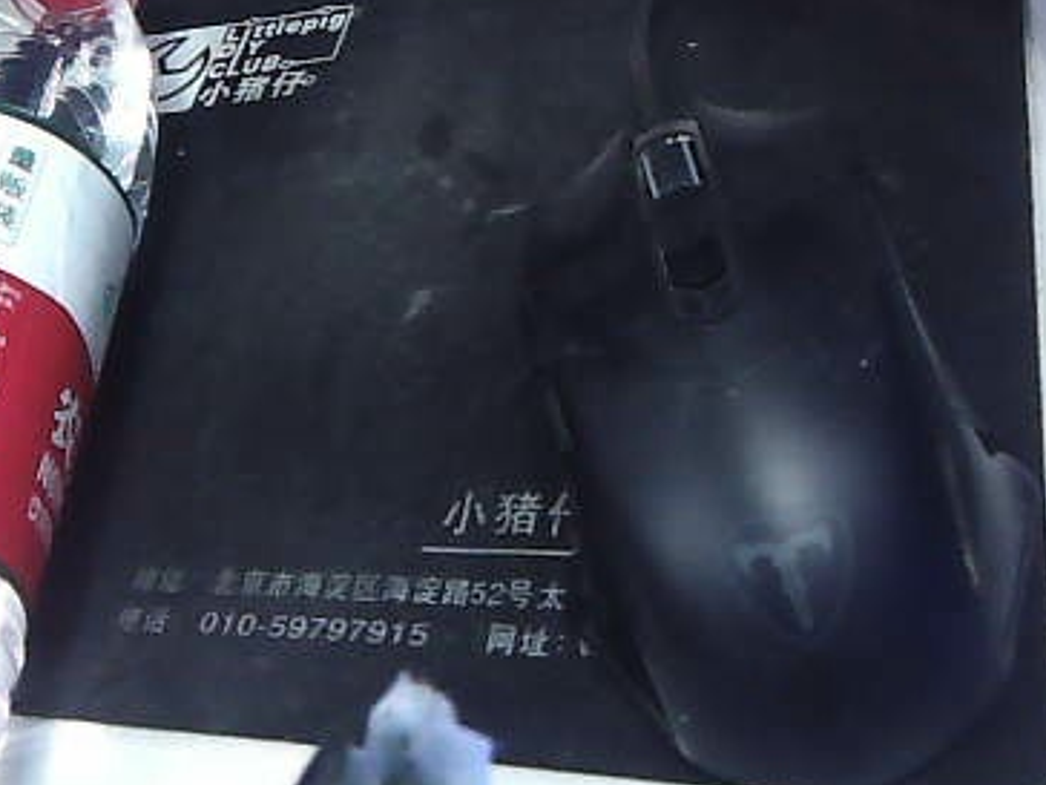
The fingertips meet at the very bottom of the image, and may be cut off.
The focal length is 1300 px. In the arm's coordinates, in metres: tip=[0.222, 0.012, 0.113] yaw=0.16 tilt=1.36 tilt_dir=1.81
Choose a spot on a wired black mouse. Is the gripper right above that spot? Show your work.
Wired black mouse: at (783, 475)
Going straight down, the gripper lands: below the picture
Error right in the picture ≈ 0.026 m
Error up in the picture ≈ 0.059 m
Picture right, in the arm's axes = (cos(yaw), sin(yaw)) = (cos(0.16), sin(0.16)) = (0.987, 0.159)
Picture up, in the arm's axes = (-sin(yaw), cos(yaw)) = (-0.159, 0.987)
Move = error right · picture right + error up · picture up = 0.026 · (0.987, 0.159) + 0.059 · (-0.159, 0.987) = (0.016, 0.062) m
Goal = tip + move = (0.222, 0.012) + (0.016, 0.062) = (0.238, 0.074) m
Distance to move = √(0.016² + 0.062²) = 0.064 m
Lined up (within 0.02 m)? 0.064 ≥ 0.02, so no
